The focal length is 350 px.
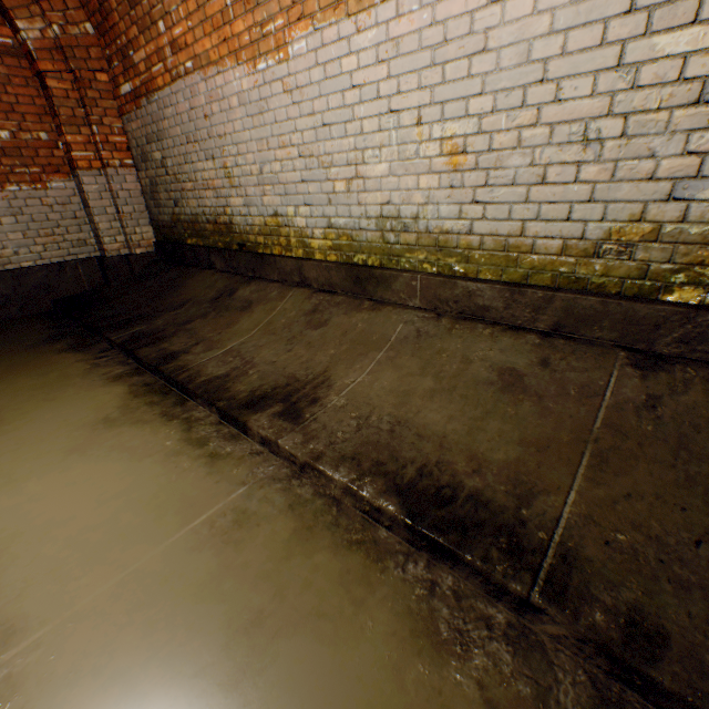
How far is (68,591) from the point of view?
1.33 metres

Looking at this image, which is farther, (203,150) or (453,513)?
(203,150)

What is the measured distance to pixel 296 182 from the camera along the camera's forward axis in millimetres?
3096

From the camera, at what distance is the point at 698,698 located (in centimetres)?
88

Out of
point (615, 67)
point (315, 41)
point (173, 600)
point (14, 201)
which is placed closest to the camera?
point (173, 600)

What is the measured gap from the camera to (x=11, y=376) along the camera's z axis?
9.95 feet

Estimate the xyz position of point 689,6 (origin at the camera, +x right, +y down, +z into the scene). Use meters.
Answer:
(1.32, -1.37, 1.40)

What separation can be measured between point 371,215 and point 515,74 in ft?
3.91

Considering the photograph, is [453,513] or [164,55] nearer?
[453,513]

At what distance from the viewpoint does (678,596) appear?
108 cm

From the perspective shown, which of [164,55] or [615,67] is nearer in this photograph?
[615,67]

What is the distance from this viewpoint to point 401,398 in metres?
2.05

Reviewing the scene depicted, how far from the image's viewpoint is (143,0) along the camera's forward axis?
3.42 meters

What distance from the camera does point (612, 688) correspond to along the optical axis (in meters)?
1.00

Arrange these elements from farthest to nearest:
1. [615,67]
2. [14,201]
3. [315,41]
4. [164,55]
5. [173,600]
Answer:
[14,201] > [164,55] > [315,41] > [615,67] > [173,600]

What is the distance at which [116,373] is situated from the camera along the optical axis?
9.73 feet

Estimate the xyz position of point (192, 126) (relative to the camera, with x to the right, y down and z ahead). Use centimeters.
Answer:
(-172, -242, 376)

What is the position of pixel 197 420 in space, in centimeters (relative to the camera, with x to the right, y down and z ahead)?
(-101, 43, 229)

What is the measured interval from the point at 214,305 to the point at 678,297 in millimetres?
3608

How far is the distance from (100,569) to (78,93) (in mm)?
5547

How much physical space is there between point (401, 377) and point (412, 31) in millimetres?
2022

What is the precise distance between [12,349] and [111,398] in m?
1.97

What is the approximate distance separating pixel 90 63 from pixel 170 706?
20.0 ft
